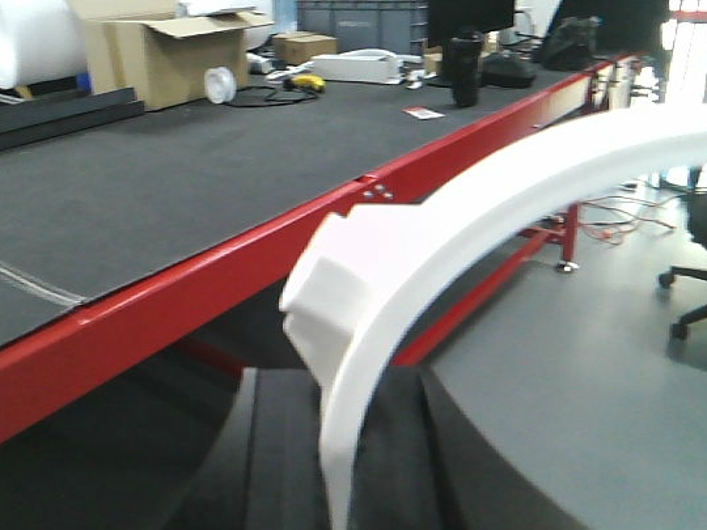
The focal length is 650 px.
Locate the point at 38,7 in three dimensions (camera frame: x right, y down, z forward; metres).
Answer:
(-0.746, -0.612, 1.497)

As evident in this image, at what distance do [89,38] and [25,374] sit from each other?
1.23 meters

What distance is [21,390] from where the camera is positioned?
2.472 feet

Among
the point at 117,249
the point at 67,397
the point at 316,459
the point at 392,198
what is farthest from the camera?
the point at 392,198

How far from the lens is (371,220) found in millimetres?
110

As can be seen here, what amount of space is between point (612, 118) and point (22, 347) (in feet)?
2.60

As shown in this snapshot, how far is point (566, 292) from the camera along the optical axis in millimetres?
2324

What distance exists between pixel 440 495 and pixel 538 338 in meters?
2.09

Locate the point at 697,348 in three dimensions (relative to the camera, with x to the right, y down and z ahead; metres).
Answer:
(1.033, 0.251, 2.003)

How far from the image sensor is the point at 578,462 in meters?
1.62

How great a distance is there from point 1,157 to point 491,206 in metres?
1.60

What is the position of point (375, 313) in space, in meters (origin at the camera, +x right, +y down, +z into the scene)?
(0.003, 0.007, 0.096)

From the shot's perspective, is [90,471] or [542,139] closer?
[542,139]

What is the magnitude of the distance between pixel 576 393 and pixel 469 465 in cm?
188.5

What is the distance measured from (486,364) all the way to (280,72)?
118.9cm

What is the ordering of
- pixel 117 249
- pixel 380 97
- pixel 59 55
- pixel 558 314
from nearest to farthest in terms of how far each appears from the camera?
pixel 117 249
pixel 59 55
pixel 380 97
pixel 558 314

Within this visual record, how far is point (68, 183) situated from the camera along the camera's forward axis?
1282 millimetres

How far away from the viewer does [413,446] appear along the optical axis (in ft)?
0.30

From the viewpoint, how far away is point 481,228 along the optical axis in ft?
0.32

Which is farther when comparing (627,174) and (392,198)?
(392,198)

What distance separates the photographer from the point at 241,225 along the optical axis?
1.05 m

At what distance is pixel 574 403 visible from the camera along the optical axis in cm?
180.2

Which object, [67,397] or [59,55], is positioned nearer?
[67,397]
